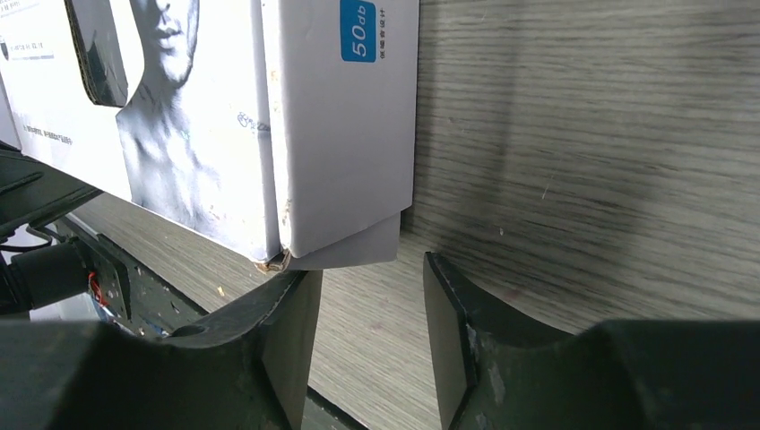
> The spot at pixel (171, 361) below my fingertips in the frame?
Yes.
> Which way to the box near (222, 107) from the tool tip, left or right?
From what I can see, left.
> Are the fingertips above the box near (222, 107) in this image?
No.
